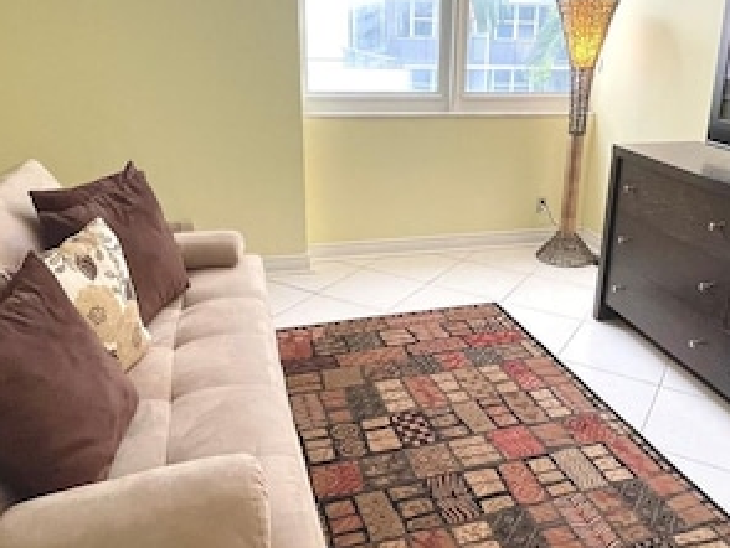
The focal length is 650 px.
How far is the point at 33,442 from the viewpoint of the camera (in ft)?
3.93

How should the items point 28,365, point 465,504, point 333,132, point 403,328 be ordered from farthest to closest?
point 333,132 > point 403,328 > point 465,504 > point 28,365

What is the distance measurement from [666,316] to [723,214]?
532 millimetres

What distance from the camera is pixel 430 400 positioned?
2329mm

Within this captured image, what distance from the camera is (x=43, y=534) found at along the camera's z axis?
109 cm

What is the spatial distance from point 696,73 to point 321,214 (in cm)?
206

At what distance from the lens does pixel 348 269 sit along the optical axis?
358cm

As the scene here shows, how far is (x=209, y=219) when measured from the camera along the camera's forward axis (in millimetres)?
3356

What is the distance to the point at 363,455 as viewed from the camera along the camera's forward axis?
6.79ft

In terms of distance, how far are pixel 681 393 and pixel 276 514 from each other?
67.4 inches

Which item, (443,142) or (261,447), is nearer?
(261,447)

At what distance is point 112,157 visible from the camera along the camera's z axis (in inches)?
125

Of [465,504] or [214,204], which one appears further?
[214,204]

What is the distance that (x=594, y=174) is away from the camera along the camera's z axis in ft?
12.5

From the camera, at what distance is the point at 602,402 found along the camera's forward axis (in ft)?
7.43

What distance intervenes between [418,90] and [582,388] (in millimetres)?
1972

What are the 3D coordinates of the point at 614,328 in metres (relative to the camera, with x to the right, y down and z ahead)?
(1.14, 0.24, 2.83)

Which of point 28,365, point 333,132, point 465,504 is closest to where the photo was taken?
point 28,365

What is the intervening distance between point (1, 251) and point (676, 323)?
2218 millimetres

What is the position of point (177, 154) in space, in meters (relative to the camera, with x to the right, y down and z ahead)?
(-0.88, -0.59, 3.22)

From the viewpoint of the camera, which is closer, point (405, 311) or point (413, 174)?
point (405, 311)

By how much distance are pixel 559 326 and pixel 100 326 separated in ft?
6.37

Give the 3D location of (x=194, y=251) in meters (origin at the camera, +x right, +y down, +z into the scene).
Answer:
(-0.58, -0.09, 2.35)
